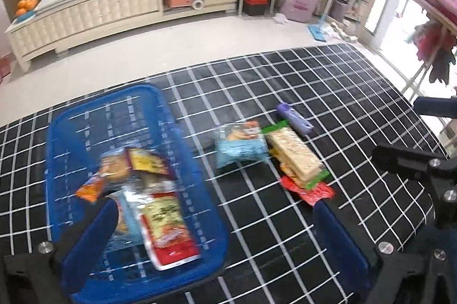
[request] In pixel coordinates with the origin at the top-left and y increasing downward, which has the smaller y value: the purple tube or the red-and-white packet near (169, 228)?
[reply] The purple tube.
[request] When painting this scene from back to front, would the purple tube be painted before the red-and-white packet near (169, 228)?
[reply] Yes.
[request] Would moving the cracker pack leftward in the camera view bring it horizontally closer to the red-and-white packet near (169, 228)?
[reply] Yes.
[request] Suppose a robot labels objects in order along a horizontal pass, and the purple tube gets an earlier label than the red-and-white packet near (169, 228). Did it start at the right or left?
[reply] Right.
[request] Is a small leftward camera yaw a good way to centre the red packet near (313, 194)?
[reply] No.
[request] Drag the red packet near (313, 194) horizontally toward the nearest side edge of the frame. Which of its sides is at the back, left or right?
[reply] Left.
